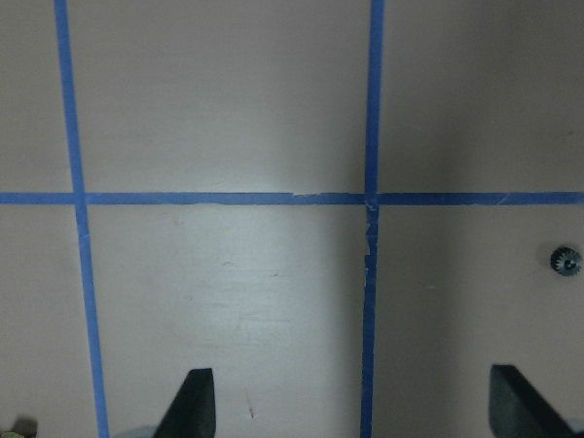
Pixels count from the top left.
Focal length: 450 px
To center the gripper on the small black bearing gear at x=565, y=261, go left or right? Right
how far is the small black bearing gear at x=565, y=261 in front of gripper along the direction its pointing Approx. 8.0 in
